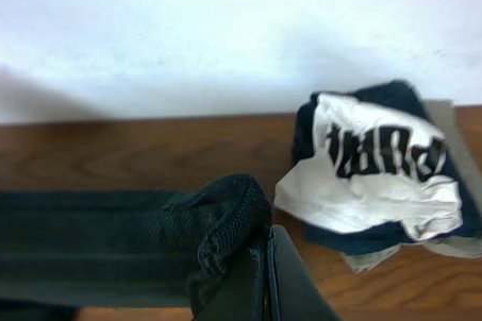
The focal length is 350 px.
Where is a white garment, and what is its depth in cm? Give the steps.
Location: (346, 204)
Edges: (314, 156), (459, 197)
Size in the image = sqrt((459 - 314)^2 + (197 - 156)^2) = 151 px
Real size: about 20.3 cm
Distance = focal length * real size / size in the image = 350 * 20.3 / 151 = 47.1 cm
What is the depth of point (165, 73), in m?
0.597
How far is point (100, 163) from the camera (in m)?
0.640
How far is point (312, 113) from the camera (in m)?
0.560
